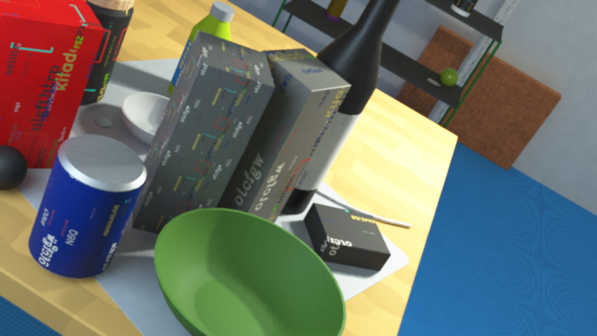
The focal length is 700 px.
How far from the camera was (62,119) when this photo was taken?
68.4 cm

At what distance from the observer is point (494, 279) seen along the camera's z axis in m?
2.805

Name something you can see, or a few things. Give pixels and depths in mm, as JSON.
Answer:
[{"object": "box", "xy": [202, 130], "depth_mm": 646}, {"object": "can", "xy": [86, 206], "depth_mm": 565}]

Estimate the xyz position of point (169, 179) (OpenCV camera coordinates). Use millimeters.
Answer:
(-124, 11, 672)

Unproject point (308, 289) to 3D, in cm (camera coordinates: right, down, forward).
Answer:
(1.0, 12.1, 70.2)

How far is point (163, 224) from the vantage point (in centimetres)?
70.3

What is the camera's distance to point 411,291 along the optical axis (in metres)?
2.479

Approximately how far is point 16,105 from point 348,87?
1.054 ft

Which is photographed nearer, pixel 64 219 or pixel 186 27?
pixel 64 219

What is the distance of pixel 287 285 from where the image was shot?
709 mm

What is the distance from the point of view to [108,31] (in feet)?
2.561

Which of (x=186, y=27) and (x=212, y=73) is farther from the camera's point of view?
(x=186, y=27)

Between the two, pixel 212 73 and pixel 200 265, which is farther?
pixel 200 265

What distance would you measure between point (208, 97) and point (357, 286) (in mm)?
295

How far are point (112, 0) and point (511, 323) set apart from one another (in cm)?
222.6

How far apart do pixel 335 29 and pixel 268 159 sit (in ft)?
6.406

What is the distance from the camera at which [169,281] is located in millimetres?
636

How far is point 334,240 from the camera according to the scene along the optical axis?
31.06 inches
